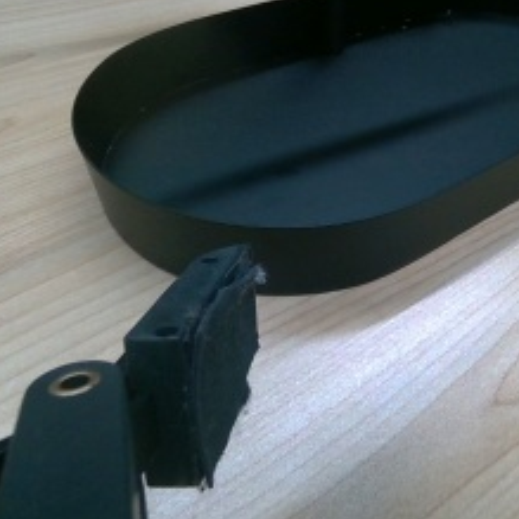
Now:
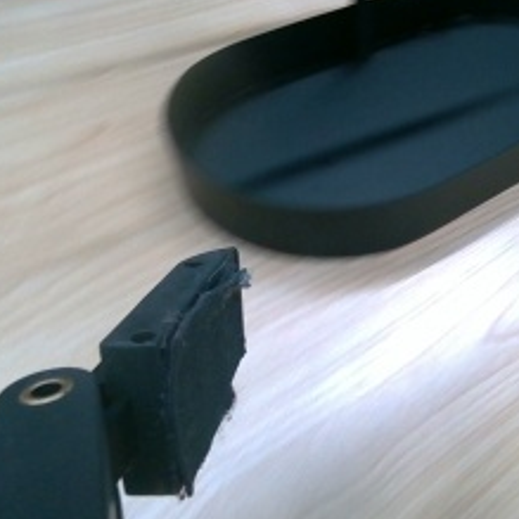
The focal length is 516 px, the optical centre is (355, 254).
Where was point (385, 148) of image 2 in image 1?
[359, 154]
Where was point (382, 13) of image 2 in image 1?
[356, 2]
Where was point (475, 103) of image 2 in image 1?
[464, 105]
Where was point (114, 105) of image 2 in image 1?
[28, 97]
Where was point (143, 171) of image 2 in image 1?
[53, 178]
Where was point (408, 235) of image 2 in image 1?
[389, 263]
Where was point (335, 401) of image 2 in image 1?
[288, 500]
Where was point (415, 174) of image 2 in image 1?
[396, 186]
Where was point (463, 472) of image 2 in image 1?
out of view
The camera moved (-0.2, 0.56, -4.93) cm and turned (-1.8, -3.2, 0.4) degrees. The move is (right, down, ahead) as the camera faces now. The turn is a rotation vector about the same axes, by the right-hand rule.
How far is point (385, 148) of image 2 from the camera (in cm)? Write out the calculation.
Same point in image 1: (359, 154)
Lens distortion: small
Corrected for the turn = (359, 154) rotated by (1.8, 3.2, -0.4) degrees = (387, 137)
Shift in y = 137 - 148 = -11 px
Pixels from centre = 137 - 254 = -117 px
Depth = (focal length * move down - pixels from centre * move ahead) / shift = (516 * 0.56 - (-117) * (-4.93)) / (-11) = (288.96 - 576.81) / (-11) = -287.85 / (-11) = 26.2 cm
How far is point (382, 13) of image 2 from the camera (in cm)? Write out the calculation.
Same point in image 1: (356, 2)
Lens distortion: small
Corrected for the turn = (356, 2) rotated by (1.8, 3.2, -0.4) degrees = (383, -19)
Shift in y = -19 - 13 = -32 px
Pixels from centre = -19 - 254 = -273 px
Depth = (focal length * move down - pixels from centre * move ahead) / shift = (516 * 0.56 - (-273) * (-4.93)) / (-32) = (288.96 - 1345.89) / (-32) = -1056.93 / (-32) = 33.0 cm
